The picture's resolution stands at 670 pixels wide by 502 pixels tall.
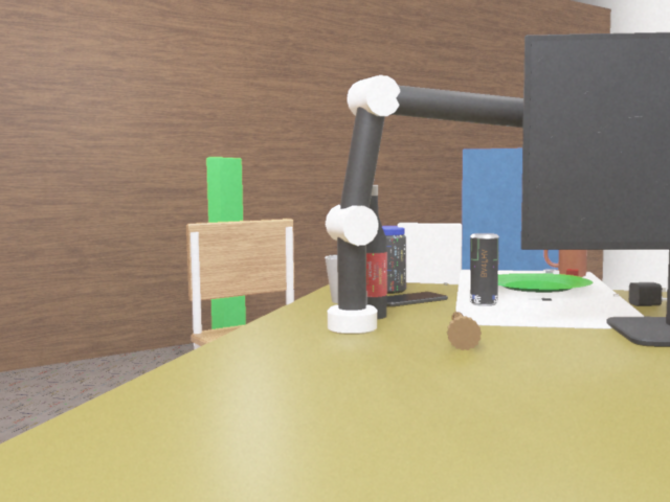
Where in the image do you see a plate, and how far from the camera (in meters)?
(541, 281), 1.545 meters

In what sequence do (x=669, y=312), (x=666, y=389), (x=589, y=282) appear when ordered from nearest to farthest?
(x=666, y=389) → (x=669, y=312) → (x=589, y=282)

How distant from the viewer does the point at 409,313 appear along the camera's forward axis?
1239mm

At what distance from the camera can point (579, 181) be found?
103.1 centimetres

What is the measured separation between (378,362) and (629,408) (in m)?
0.320

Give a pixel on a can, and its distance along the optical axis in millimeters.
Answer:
(484, 269), 1273 millimeters

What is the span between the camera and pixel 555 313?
3.986 ft

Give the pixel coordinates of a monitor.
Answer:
(663, 160)

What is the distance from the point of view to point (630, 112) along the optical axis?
101.3 centimetres

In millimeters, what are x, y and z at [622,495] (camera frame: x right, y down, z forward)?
(223, 189, 527)

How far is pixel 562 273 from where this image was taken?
1651mm

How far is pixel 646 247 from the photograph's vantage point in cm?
103.2

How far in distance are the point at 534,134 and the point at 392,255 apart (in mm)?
477

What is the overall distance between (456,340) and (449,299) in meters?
0.405

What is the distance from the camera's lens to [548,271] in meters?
1.627

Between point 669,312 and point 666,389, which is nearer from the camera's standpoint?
point 666,389

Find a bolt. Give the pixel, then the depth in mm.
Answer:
(463, 332), 967 mm

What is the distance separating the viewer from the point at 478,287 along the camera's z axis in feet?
4.201

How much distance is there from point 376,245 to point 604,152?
15.42 inches

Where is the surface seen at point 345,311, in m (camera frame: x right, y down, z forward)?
(0.018, 0.095, 1.087)
